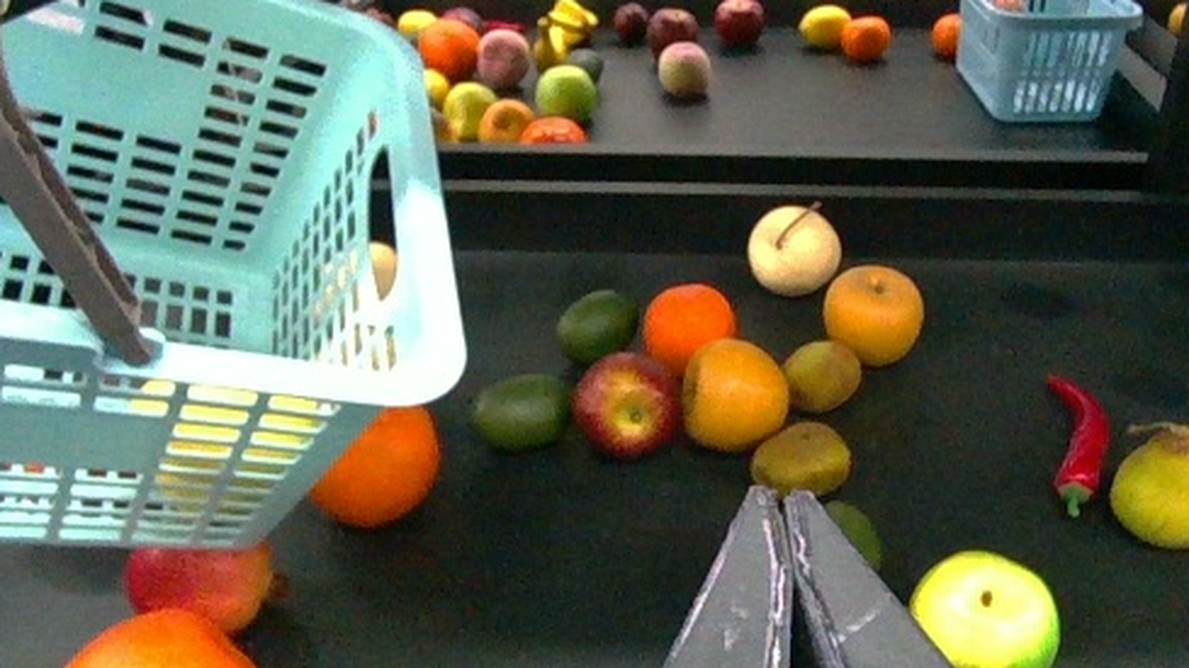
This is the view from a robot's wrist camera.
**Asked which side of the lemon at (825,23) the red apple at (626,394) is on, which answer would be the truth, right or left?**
left

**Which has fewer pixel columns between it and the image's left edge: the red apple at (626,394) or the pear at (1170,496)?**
the red apple

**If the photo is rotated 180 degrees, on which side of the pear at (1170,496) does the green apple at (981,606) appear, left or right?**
right

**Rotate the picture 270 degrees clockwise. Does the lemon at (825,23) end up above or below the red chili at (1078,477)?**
below

